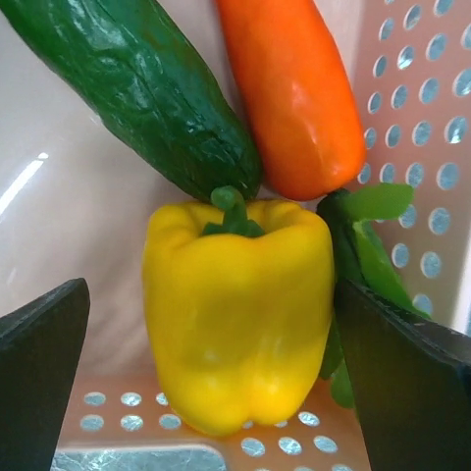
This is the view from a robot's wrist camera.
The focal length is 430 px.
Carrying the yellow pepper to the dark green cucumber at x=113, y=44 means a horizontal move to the left in the frame.
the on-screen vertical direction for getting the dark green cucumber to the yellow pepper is down
